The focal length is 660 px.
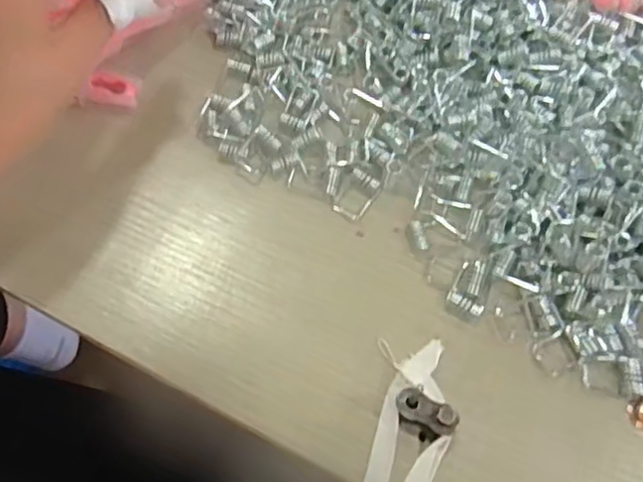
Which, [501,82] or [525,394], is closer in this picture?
[525,394]

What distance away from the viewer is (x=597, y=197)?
0.977 feet

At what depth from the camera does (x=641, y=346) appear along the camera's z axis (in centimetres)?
28.6

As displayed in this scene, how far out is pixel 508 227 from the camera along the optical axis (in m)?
0.295

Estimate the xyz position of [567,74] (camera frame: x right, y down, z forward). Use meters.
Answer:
(0.114, -0.080, 0.328)

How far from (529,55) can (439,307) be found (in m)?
0.134

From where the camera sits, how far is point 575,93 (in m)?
0.328

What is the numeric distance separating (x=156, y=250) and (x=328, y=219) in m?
0.078

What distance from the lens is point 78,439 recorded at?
544 millimetres

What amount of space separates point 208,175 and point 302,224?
0.049m

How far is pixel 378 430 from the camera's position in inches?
10.39

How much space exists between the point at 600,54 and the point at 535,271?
0.123m

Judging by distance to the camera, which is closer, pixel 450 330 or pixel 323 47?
pixel 450 330

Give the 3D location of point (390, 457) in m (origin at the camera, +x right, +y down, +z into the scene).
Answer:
(0.024, 0.081, 0.261)

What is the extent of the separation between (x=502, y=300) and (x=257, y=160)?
121 millimetres

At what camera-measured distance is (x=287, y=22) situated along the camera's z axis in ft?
1.074

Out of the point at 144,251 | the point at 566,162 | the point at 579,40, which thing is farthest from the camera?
the point at 579,40

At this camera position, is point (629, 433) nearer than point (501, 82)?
Yes

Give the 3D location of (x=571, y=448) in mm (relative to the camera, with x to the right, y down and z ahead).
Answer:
(93, 78, 274)

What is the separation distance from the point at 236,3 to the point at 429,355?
0.192m

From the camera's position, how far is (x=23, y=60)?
0.678ft

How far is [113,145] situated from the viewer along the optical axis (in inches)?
11.77

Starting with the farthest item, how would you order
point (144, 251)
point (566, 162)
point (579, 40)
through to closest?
1. point (579, 40)
2. point (566, 162)
3. point (144, 251)
